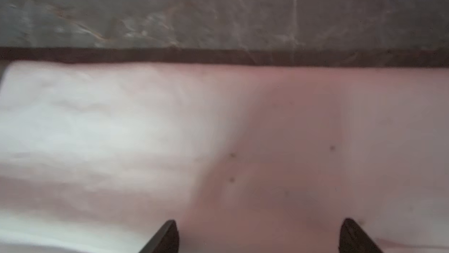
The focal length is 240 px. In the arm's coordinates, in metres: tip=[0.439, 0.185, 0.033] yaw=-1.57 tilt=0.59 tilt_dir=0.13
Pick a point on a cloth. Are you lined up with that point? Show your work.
Cloth: at (62, 157)
Where the gripper would land: (256, 220)
Error right in the image ~ -0.089 m
Error up in the image ~ 0.028 m
Image right, in the arm's axes = (cos(yaw), sin(yaw)) = (cos(-1.57), sin(-1.57)) = (0.001, -1.000)
Image up, in the arm's axes = (-sin(yaw), cos(yaw)) = (1.000, 0.001)
Move = error right * image right + error up * image up = -0.089 * (0.001, -1.000) + 0.028 * (1.000, 0.001) = (0.028, 0.089) m
New position = tip + move = (0.439, 0.185) + (0.028, 0.089) = (0.467, 0.274) m
Length of the move = sqrt(0.028**2 + 0.089**2) = 0.093 m
Lined up (within 0.02 m)? 0.093 >= 0.02, so no
